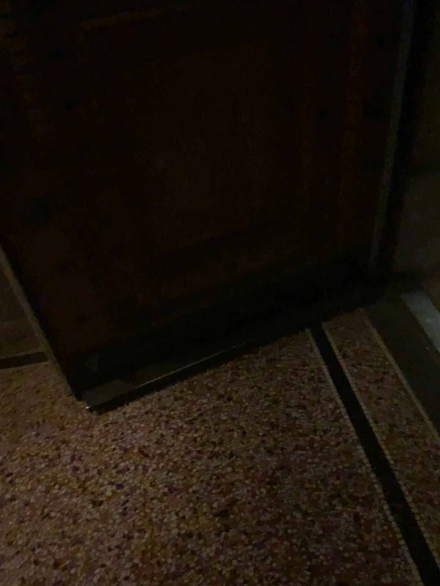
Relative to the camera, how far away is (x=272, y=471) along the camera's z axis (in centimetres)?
146

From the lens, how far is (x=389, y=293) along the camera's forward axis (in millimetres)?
1998

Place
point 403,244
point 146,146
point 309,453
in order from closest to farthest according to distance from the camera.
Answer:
point 146,146
point 309,453
point 403,244

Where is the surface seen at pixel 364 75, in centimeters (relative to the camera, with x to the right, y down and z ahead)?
(43, -63, 144)

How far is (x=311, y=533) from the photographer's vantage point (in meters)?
1.31

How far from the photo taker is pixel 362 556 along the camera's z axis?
1.26 metres

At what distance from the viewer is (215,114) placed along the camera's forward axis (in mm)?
1312

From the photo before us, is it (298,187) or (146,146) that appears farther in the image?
(298,187)

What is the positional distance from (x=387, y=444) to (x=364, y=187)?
2.82 feet

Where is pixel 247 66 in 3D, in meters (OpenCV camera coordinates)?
(0.07, -0.58, 1.27)

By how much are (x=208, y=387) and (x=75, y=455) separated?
0.49 m

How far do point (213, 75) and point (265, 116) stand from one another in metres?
0.21

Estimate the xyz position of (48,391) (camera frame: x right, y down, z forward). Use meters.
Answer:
(-0.62, 0.38, 1.76)

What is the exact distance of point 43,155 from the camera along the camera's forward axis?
44.8 inches

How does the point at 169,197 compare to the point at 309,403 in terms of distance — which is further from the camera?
the point at 309,403

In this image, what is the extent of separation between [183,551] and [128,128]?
1119 mm

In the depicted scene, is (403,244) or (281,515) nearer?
(281,515)

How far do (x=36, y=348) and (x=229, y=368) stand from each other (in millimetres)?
783

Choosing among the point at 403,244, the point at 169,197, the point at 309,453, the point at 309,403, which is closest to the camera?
the point at 169,197

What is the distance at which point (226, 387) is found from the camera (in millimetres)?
1719

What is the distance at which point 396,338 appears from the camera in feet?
5.91

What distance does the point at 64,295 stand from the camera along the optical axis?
140 centimetres

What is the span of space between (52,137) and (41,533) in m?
1.08
